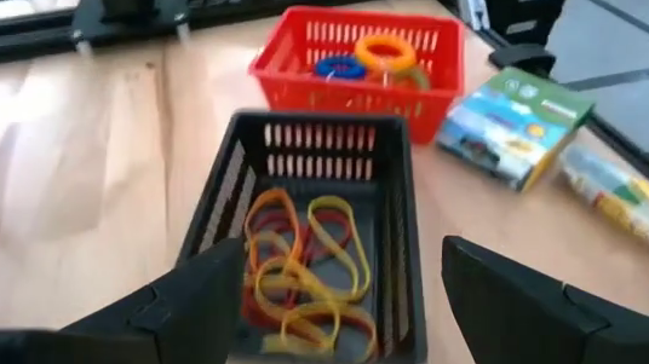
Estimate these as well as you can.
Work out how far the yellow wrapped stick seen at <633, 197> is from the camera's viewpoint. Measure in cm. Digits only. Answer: 24.2
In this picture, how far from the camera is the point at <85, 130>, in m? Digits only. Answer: 0.338
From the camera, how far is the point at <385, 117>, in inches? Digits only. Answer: 9.9
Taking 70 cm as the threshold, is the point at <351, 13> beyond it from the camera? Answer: no
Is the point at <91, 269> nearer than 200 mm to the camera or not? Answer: no
